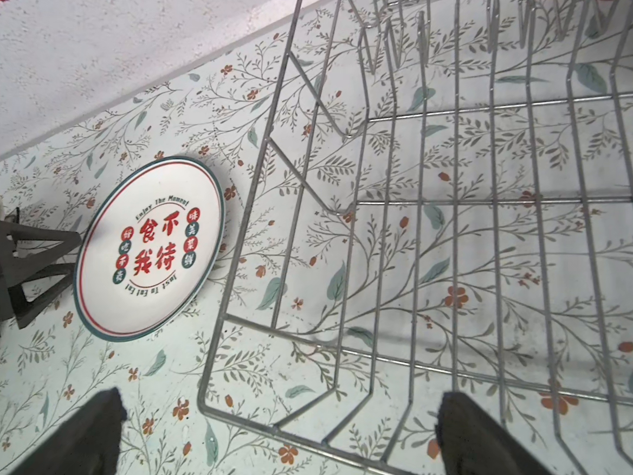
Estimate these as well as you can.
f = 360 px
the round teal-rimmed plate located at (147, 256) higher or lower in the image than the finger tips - higher
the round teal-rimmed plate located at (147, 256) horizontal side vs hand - left
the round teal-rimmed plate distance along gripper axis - 284 mm
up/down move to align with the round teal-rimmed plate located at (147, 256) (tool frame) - 145 mm down
